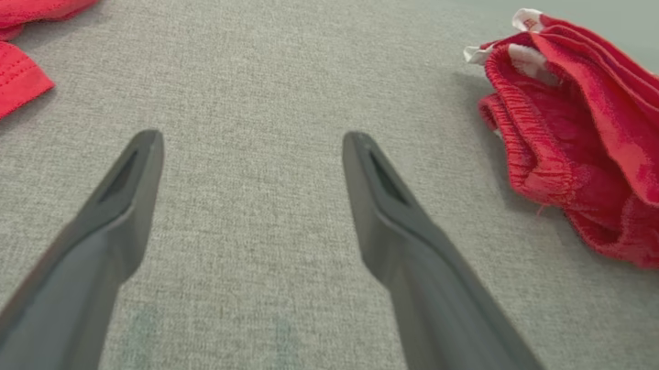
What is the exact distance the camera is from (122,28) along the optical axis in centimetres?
22.7

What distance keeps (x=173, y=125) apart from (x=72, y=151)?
0.046 meters

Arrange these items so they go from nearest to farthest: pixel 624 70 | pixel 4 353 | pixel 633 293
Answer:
pixel 4 353 → pixel 624 70 → pixel 633 293

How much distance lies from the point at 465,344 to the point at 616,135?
0.177 m

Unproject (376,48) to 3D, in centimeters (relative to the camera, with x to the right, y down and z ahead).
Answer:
(3.1, -9.1, 29.8)

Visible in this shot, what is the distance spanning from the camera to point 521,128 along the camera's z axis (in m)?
0.238

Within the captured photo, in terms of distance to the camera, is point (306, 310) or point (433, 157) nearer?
point (306, 310)

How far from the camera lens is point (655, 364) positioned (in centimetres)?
21.5

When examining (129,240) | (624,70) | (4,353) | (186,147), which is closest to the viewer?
(4,353)

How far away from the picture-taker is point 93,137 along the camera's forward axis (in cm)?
17.8

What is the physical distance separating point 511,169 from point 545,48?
0.062 meters

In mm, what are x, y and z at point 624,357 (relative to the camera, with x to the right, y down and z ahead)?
(116, 68, 211)

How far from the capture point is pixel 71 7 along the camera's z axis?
0.206 metres

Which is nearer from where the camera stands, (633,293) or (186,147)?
(186,147)

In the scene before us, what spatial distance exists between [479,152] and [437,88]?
5.3 centimetres

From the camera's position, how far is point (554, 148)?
0.750 ft

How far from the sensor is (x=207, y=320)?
6.09 inches

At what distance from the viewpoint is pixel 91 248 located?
0.071 metres

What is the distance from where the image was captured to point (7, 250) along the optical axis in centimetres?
14.0

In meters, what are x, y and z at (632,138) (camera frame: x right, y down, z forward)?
(0.124, -0.020, 0.208)

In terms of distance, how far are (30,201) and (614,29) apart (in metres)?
0.960

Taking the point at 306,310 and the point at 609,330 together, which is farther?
the point at 609,330
